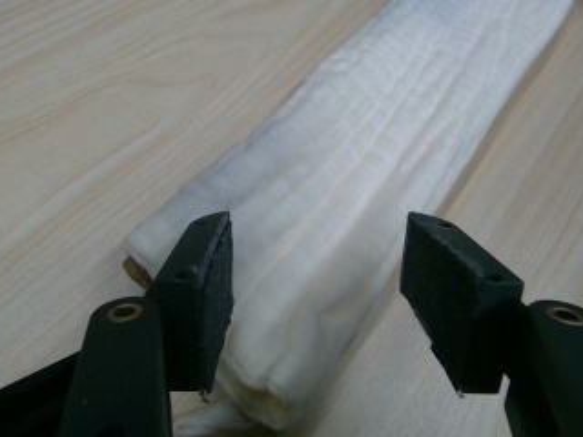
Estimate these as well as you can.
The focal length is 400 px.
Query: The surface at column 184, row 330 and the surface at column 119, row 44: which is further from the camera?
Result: The surface at column 119, row 44
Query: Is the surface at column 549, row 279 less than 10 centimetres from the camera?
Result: No
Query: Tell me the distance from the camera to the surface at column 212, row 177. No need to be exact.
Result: 13 centimetres
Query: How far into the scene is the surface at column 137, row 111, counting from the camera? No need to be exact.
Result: 15 centimetres
